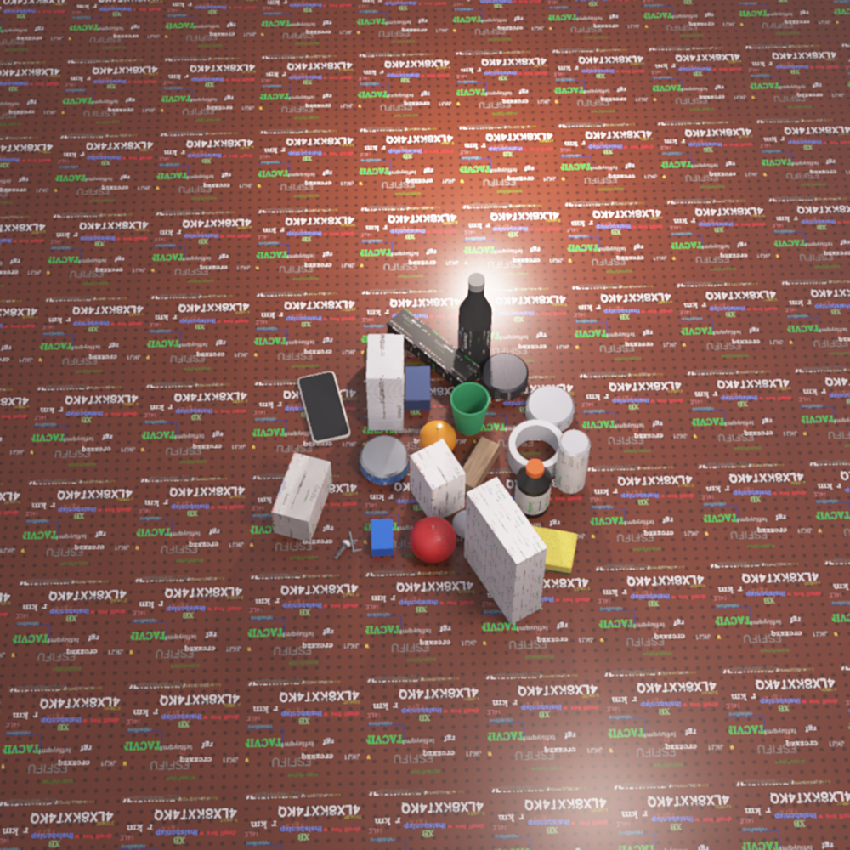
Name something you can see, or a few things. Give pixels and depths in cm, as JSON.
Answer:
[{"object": "bottle", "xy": [533, 489], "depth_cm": 322.5}, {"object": "box", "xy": [504, 550], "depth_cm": 303.6}]

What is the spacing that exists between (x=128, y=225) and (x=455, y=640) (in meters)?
1.058

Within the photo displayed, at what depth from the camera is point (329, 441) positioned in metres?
3.384

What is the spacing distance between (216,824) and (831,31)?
2.033m

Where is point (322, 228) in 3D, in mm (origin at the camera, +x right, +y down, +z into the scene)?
(-194, -373, 3632)

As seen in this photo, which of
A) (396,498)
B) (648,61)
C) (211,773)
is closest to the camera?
(211,773)

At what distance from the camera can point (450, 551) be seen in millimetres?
3225

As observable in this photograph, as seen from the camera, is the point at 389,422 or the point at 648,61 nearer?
the point at 389,422

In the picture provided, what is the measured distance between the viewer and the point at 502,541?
9.947ft

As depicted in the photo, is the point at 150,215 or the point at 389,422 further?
the point at 150,215

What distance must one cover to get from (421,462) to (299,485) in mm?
212

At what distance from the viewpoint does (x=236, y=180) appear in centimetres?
369.2

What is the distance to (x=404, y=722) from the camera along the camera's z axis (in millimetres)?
3108

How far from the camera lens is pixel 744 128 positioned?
12.334ft

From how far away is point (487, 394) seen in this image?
333.7cm

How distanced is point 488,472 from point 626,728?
52.4cm

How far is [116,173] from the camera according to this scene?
3.701 m

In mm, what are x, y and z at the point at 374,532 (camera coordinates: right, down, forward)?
(-86, 183, 3261)
